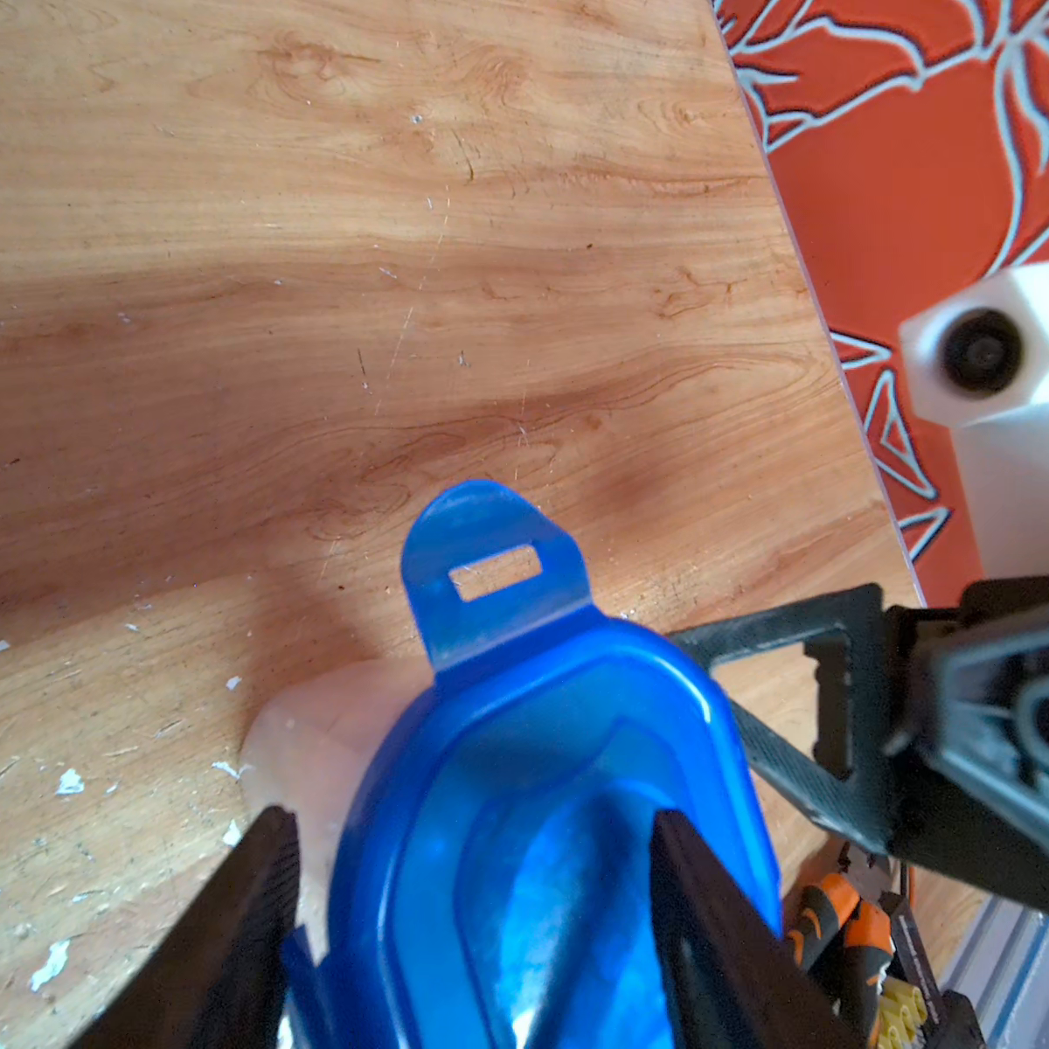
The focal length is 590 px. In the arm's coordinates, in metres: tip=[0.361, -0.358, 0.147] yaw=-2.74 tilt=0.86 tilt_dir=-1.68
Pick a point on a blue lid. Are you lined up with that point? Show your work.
Blue lid: pixel (569, 730)
Spot straight below the gripper: (482, 840)
Error right in the image ≈ 0.009 m
Error up in the image ≈ 0.017 m
Image right, in the arm's axes = (cos(yaw), sin(yaw)) = (cos(-2.74), sin(-2.74)) = (-0.920, -0.391)
Image up, in the arm's axes = (-sin(yaw), cos(yaw)) = (0.391, -0.920)
Move = error right · image right + error up · image up = 0.009 · (-0.920, -0.391) + 0.017 · (0.391, -0.920) = (-0.002, -0.019) m
Target = tip + move = (0.361, -0.358) + (-0.002, -0.019) = (0.359, -0.377) m
Length of the move = √((-0.002)² + (-0.019)²) = 0.019 m
Lined up (within 0.02 m)? 0.019 < 0.02, so yes
